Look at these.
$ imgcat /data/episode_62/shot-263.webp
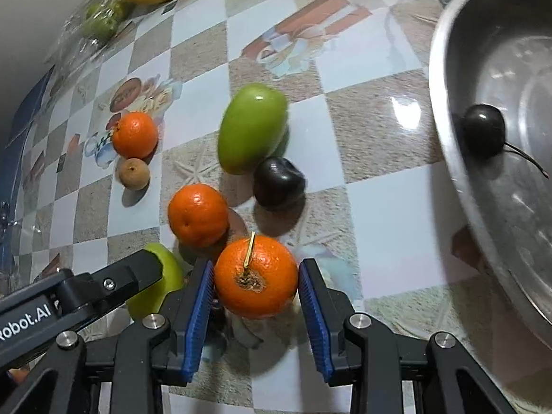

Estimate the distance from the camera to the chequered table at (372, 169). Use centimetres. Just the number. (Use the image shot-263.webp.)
14.6
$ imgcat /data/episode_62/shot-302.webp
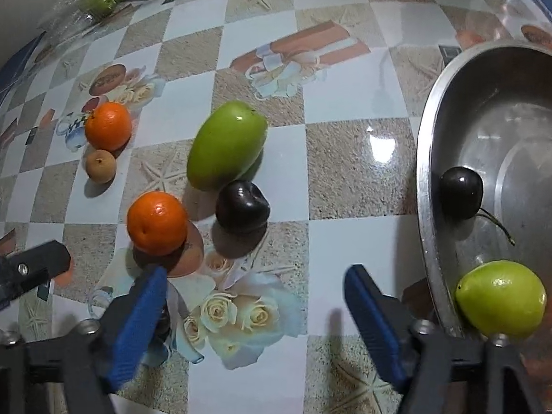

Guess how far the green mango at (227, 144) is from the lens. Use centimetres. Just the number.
15.1
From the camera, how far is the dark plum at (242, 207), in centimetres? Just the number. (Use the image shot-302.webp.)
14.6
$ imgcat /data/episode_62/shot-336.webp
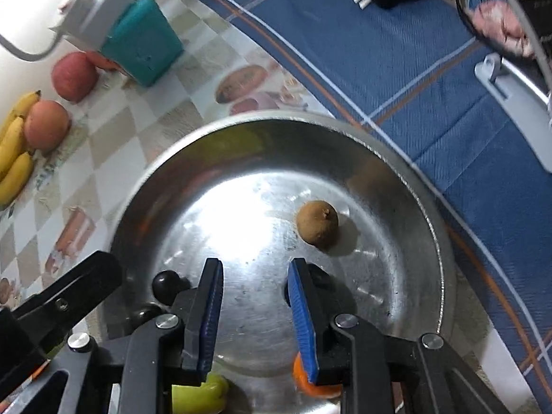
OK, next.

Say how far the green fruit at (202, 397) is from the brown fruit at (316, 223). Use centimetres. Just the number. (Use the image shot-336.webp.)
12.5
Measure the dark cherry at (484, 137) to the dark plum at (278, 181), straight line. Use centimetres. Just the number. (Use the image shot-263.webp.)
11.0
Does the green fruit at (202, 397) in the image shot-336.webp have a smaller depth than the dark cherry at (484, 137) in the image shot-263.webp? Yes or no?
no
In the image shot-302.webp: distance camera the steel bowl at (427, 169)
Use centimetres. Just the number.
11.4
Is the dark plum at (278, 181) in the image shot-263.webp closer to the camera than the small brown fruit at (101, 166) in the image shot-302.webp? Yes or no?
yes
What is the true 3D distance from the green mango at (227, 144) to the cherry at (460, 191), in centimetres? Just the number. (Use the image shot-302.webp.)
12.3
